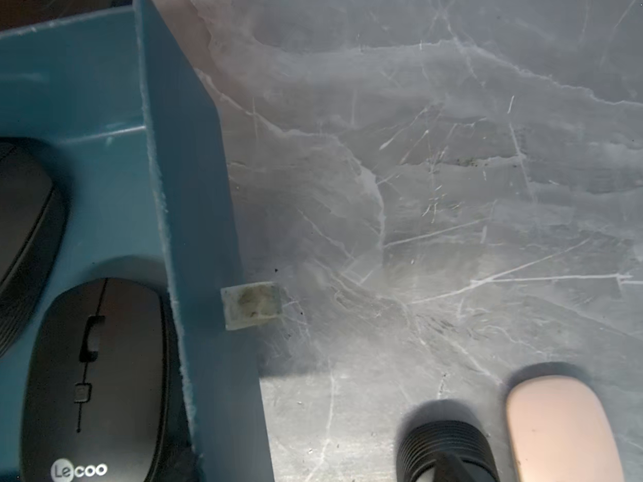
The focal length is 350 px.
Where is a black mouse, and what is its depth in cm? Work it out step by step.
Position in the image: (97, 378)
Edges: (24, 398), (165, 411)
Size in the image = √((165 − 24)² + (411 − 398)²) = 142 px
True size ≈ 5.2 cm
Distance = focal length × true size / size in the image = 350 × 5.2 / 142 = 12.8 cm
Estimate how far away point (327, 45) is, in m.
0.242
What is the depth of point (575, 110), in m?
0.229
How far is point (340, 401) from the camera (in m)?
0.229
